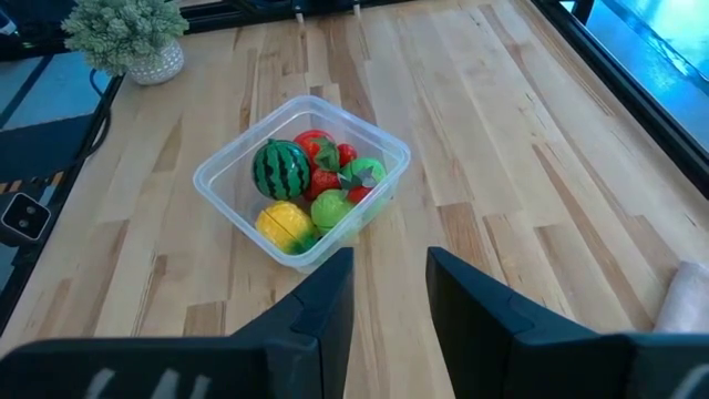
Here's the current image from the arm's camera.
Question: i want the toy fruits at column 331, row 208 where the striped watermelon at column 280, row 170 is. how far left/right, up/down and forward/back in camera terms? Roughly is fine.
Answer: left by 0.05 m / up by 0.04 m / forward by 0.02 m

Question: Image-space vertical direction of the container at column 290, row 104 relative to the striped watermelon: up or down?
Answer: up

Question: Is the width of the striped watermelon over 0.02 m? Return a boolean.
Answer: true

